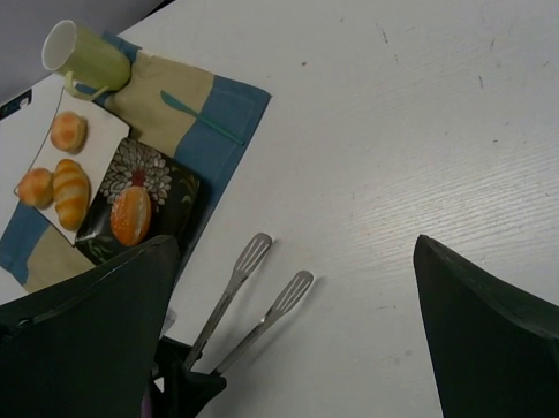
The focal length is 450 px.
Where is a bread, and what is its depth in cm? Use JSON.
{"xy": [72, 180], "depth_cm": 71.7}
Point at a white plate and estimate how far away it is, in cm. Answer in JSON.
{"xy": [107, 130], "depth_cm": 72.9}
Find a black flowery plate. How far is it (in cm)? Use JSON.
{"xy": [171, 184], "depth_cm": 64.5}
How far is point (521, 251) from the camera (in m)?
0.430
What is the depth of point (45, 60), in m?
0.680
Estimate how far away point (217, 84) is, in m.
0.655
